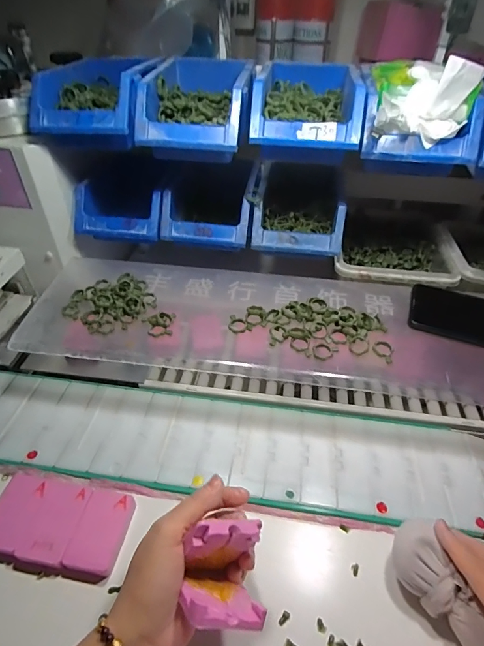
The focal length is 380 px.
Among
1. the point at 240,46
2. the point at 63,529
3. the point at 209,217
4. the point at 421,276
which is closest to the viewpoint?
the point at 63,529

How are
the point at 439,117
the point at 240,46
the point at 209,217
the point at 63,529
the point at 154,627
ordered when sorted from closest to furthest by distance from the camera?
1. the point at 154,627
2. the point at 63,529
3. the point at 439,117
4. the point at 209,217
5. the point at 240,46

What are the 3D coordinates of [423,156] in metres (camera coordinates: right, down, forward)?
(0.198, -0.182, 0.412)

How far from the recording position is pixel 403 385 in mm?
508

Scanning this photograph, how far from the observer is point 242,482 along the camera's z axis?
1.314 ft

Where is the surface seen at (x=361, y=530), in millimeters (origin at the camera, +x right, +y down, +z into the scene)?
(119, 205, 373)

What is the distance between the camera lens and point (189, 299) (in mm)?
494

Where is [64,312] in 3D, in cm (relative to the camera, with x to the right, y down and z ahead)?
(-21.4, -1.2, 45.5)

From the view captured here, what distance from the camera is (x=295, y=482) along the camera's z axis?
15.82 inches

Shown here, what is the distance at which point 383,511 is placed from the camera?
15.00 inches

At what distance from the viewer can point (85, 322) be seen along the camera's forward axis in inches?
17.44

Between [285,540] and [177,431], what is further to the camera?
[177,431]

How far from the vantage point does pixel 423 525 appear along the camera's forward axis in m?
0.329

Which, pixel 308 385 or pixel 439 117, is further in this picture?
pixel 308 385

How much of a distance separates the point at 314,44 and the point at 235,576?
76.2 cm

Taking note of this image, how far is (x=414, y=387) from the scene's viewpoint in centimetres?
50.6

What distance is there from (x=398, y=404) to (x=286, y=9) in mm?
650

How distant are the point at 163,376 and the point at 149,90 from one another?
1.167 feet

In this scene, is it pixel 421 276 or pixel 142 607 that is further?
pixel 421 276

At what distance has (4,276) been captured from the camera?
526 millimetres

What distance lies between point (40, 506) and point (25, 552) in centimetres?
3.9

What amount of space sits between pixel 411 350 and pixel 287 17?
578 mm

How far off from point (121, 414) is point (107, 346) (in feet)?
0.293
